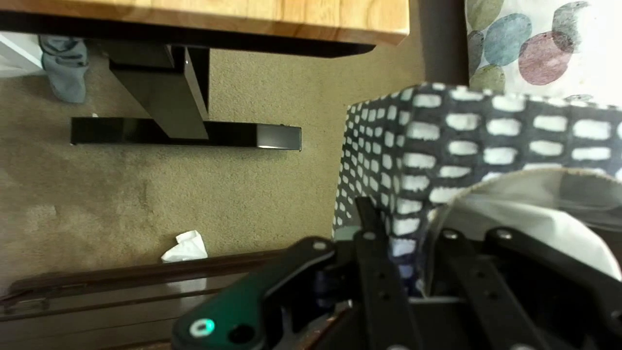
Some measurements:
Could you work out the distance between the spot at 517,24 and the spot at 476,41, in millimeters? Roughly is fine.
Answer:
141
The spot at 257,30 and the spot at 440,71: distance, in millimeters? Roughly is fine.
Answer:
1103
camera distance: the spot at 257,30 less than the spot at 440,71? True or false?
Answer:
True.
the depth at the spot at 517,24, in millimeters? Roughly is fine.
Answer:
1015
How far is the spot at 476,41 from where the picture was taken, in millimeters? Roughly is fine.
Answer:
1144
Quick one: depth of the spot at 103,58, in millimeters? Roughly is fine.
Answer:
1069
